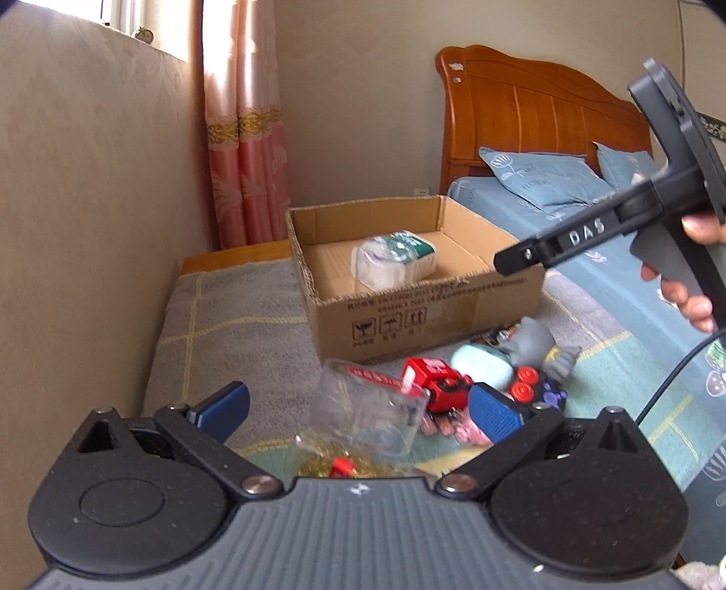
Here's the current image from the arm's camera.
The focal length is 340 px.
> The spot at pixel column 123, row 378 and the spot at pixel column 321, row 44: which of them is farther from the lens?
spot at pixel column 321, row 44
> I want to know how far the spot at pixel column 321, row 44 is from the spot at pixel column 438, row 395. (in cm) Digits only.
140
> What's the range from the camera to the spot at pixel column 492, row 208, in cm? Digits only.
109
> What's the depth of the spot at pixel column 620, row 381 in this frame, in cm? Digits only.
27
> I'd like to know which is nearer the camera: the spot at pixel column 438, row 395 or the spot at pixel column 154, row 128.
spot at pixel column 438, row 395
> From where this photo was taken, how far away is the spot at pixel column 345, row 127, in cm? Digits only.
129
